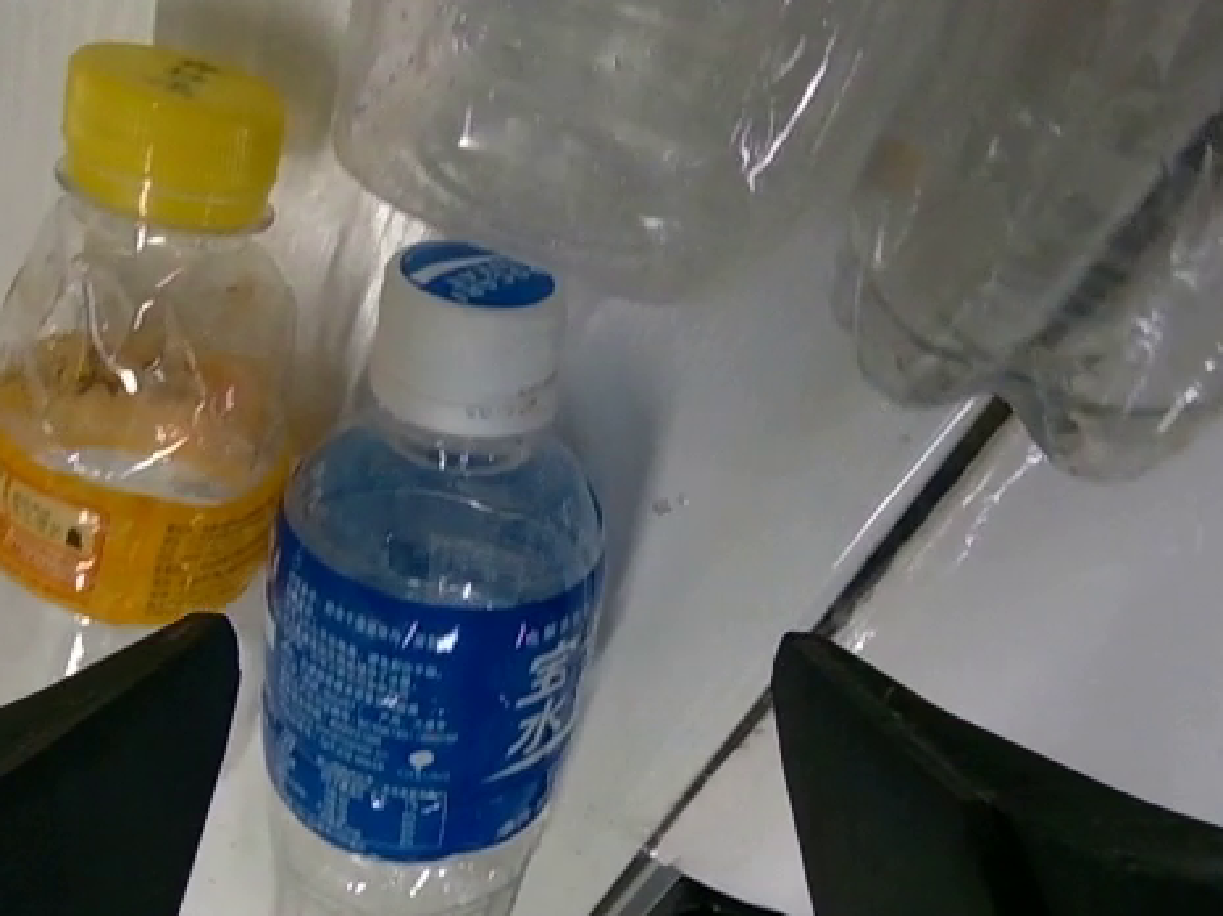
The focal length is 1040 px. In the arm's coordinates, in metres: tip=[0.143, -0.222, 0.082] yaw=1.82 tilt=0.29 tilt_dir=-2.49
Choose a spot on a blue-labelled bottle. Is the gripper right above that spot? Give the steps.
Blue-labelled bottle: pixel (432, 583)
Spot straight below the gripper: (529, 518)
Gap right in the picture ≈ -0.015 m
Gap up in the picture ≈ -0.005 m
Picture right, in the arm's axes = (cos(yaw), sin(yaw)) = (cos(1.82), sin(1.82)) = (-0.247, 0.969)
Picture up, in the arm's axes = (-sin(yaw), cos(yaw)) = (-0.969, -0.247)
Move = gap right * picture right + gap up * picture up = -0.015 * (-0.247, 0.969) + (-0.005) * (-0.969, -0.247) = (0.009, -0.013) m
Target = tip + move = (0.143, -0.222) + (0.009, -0.013) = (0.152, -0.235) m
Distance to move = sqrt(0.009^2 + (-0.013)^2) = 0.016 m
Lined up (within 0.02 m)? 0.016 < 0.02, so yes
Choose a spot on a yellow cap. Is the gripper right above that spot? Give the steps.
Yellow cap: pixel (177, 135)
Spot straight below the gripper: (529, 518)
Gap right in the picture ≈ -0.052 m
Gap up in the picture ≈ 0.060 m
Picture right, in the arm's axes = (cos(yaw), sin(yaw)) = (cos(1.82), sin(1.82)) = (-0.247, 0.969)
Picture up, in the arm's axes = (-sin(yaw), cos(yaw)) = (-0.969, -0.247)
Move = gap right * picture right + gap up * picture up = -0.052 * (-0.247, 0.969) + 0.060 * (-0.969, -0.247) = (-0.045, -0.065) m
Target = tip + move = (0.143, -0.222) + (-0.045, -0.065) = (0.098, -0.287) m
Distance to move = sqrt((-0.045)^2 + (-0.065)^2) = 0.079 m
Lined up (within 0.02 m)? 0.079 >= 0.02, so no
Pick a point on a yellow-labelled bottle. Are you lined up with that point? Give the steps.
Yellow-labelled bottle: pixel (130, 446)
Spot straight below the gripper: (529, 518)
Gap right in the picture ≈ -0.066 m
Gap up in the picture ≈ 0.013 m
Picture right, in the arm's axes = (cos(yaw), sin(yaw)) = (cos(1.82), sin(1.82)) = (-0.247, 0.969)
Picture up, in the arm's axes = (-sin(yaw), cos(yaw)) = (-0.969, -0.247)
Move = gap right * picture right + gap up * picture up = -0.066 * (-0.247, 0.969) + 0.013 * (-0.969, -0.247) = (0.004, -0.067) m
Target = tip + move = (0.143, -0.222) + (0.004, -0.067) = (0.147, -0.289) m
Distance to move = sqrt(0.004^2 + (-0.067)^2) = 0.067 m
Lined up (within 0.02 m)? 0.067 >= 0.02, so no
